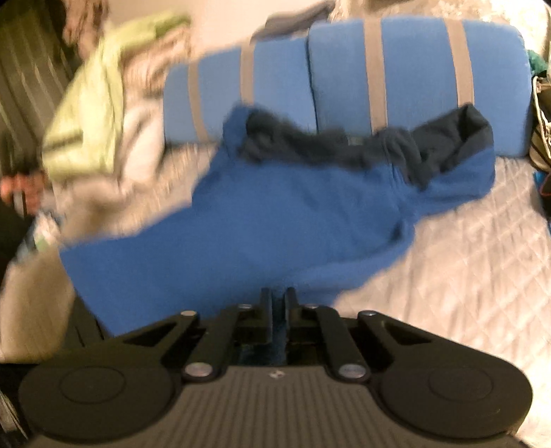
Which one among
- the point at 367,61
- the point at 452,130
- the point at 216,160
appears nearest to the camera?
the point at 452,130

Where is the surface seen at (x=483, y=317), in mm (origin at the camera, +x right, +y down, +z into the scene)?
(277, 122, 248)

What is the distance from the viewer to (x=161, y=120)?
2.797 ft

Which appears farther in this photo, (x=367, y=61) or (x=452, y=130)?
(x=367, y=61)

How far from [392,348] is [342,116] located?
66.1cm

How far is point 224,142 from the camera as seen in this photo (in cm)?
62.8

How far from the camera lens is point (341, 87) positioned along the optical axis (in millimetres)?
583

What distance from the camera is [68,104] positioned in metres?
0.596

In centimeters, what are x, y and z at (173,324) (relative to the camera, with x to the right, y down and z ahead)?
(-3.4, 3.3, 7.8)

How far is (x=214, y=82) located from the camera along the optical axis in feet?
2.392

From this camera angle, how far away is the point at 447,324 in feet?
0.877

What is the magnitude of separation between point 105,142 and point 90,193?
0.200 metres

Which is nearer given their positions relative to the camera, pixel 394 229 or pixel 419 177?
pixel 394 229

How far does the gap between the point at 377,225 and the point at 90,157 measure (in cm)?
78.3

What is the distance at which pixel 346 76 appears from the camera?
56.1 cm

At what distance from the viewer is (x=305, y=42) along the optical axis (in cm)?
61.8

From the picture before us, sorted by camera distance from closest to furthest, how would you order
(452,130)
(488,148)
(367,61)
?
1. (488,148)
2. (452,130)
3. (367,61)

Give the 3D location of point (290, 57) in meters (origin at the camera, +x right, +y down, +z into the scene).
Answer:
(0.042, -0.469, 0.630)

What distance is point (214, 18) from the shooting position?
88.4 centimetres

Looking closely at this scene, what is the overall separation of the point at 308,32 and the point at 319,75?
0.480ft

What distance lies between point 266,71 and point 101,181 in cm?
62.2

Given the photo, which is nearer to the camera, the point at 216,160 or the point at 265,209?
the point at 265,209

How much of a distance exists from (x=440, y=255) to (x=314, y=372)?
1.228 feet
